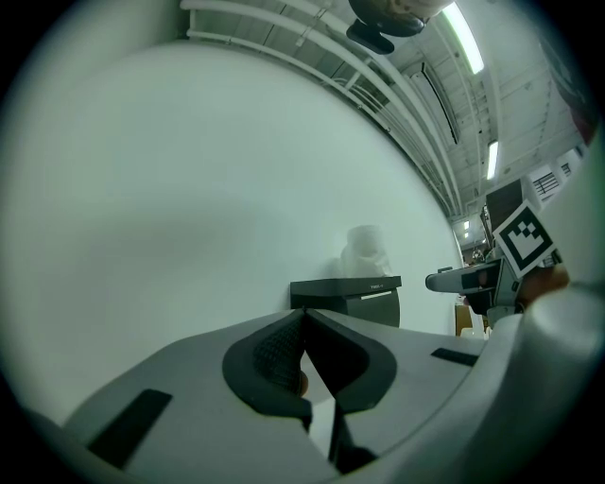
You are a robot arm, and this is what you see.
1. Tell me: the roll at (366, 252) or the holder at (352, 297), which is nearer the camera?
holder
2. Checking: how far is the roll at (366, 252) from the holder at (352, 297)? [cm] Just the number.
9.5
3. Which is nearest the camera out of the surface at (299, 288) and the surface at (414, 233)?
surface at (299, 288)
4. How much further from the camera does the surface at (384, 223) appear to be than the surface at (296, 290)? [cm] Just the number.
25.7
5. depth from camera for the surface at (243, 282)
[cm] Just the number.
19.4
